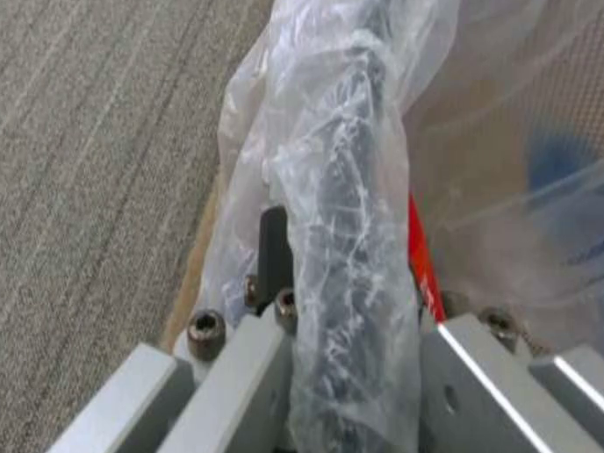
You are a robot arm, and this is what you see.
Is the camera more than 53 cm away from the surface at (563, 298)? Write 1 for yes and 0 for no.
0
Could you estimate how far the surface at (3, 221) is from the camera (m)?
0.482
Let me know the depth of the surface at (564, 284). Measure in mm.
228
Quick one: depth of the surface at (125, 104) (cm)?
56.6
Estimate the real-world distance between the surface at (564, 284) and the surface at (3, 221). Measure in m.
0.549
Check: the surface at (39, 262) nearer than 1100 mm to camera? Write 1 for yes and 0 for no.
1
